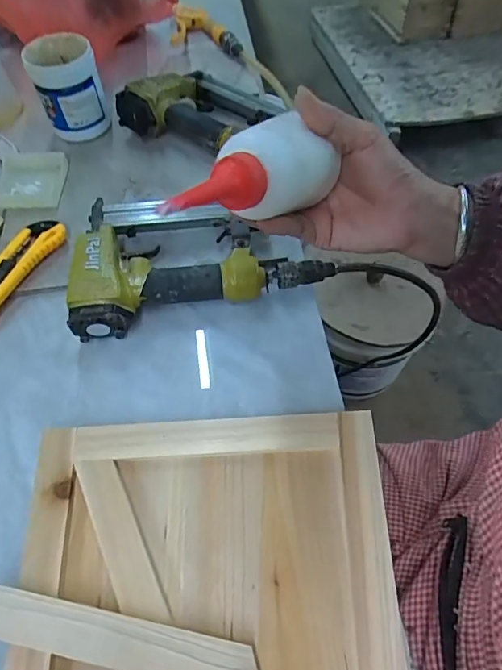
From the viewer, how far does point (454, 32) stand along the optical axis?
1.74 m

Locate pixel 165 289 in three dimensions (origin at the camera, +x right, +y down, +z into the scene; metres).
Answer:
(-0.077, -0.041, 0.407)

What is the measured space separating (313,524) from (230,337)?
17.6 cm

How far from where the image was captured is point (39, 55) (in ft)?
1.74

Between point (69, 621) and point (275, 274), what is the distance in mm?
308

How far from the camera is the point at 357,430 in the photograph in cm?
35.6

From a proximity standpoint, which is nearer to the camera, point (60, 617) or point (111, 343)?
point (60, 617)

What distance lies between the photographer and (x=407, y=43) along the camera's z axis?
1647 mm

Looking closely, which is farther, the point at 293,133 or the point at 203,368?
the point at 203,368

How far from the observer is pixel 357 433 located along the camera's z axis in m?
0.35

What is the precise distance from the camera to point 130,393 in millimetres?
389

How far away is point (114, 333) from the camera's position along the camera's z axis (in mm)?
413

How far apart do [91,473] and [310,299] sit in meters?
0.24

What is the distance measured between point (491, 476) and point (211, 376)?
22.5 centimetres

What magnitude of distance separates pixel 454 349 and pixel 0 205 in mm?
1039

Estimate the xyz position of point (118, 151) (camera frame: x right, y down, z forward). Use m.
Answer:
(-0.164, -0.227, 0.559)

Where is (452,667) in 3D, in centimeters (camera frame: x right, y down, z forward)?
(12.8, 21.1, 28.9)

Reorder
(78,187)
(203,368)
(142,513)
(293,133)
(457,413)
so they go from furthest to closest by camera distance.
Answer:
(457,413) > (78,187) > (203,368) > (142,513) > (293,133)

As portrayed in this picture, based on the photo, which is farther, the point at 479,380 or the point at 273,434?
the point at 479,380

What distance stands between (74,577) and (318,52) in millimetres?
2088

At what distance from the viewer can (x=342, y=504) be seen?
33.4 centimetres

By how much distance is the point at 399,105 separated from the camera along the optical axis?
156.1cm

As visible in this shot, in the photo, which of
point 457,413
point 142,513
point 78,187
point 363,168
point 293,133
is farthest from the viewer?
point 457,413
